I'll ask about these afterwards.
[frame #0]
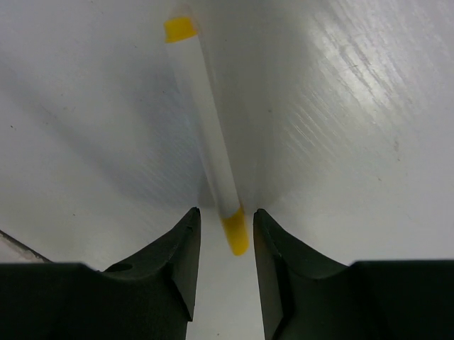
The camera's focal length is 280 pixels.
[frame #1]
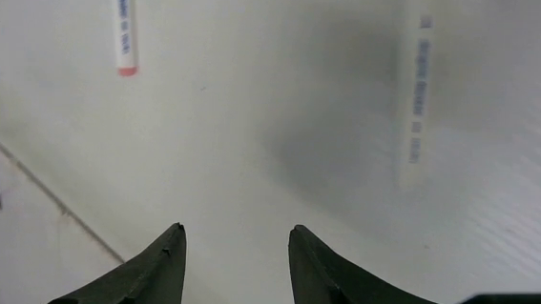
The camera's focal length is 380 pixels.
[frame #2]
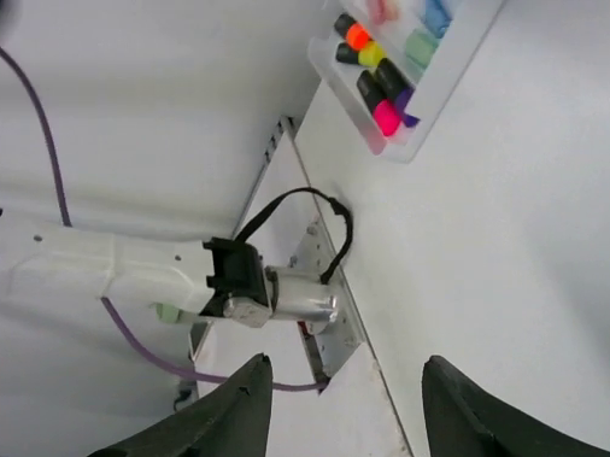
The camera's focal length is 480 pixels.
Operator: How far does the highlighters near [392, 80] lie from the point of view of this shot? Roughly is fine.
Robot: 50 centimeters.
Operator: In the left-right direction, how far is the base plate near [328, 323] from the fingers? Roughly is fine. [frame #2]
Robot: 3 centimeters to the left.
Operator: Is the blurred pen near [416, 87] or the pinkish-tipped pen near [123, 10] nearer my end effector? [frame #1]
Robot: The blurred pen.
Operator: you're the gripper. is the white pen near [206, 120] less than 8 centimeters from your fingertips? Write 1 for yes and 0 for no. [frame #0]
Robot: 1
